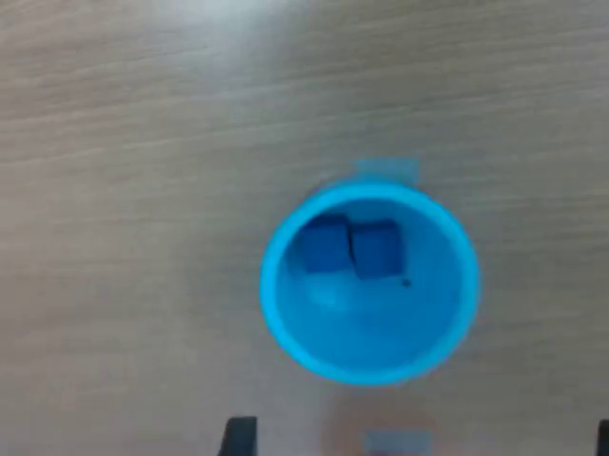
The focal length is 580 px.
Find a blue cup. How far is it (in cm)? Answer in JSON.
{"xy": [382, 332], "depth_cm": 31.8}
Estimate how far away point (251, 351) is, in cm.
36.1
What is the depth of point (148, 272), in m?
0.35
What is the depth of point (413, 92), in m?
0.31
